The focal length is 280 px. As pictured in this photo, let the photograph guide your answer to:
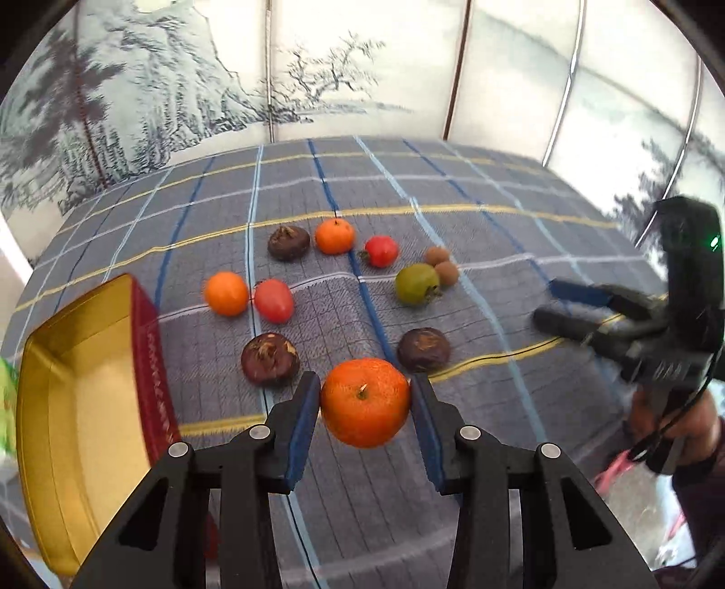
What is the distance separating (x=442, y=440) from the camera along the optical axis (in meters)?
0.073

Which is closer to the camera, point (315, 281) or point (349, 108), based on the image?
point (315, 281)

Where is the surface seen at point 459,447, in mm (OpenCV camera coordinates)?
(28, 41, 70)

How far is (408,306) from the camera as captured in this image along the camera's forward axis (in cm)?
23.8

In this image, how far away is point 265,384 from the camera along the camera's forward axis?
0.170m

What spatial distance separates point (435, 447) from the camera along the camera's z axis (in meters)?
0.072

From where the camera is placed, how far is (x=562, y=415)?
178 millimetres

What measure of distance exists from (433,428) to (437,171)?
0.466m

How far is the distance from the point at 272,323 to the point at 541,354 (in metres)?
0.240

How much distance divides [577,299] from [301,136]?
696mm

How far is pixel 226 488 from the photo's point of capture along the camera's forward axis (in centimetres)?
5.1

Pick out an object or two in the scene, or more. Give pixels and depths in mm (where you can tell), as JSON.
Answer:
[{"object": "green fruit", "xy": [416, 284], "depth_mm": 217}, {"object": "orange tangerine", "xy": [365, 402], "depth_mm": 102}, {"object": "painted folding screen", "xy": [317, 68]}, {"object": "blue-grey plaid cloth", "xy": [408, 498], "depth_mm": 141}]

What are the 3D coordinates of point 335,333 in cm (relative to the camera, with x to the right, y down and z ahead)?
(-2.2, 2.0, 21.3)

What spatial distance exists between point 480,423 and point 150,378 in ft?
0.759

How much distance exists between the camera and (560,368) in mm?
206

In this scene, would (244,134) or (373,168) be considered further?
(244,134)

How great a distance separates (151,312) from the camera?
19.5 cm

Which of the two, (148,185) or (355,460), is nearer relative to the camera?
(355,460)
